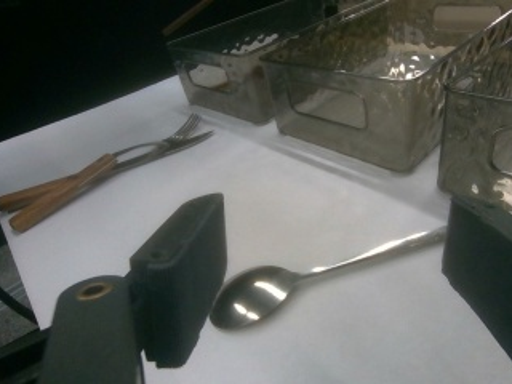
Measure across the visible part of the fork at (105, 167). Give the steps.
Real span ≈ 18.9 cm
Endpoints: (22, 209), (199, 121)
Span in the image = √((199 - 22)² + (209 - 121)²) = 198 px
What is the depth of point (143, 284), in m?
0.067
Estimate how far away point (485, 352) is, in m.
0.159
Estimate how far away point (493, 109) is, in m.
0.189
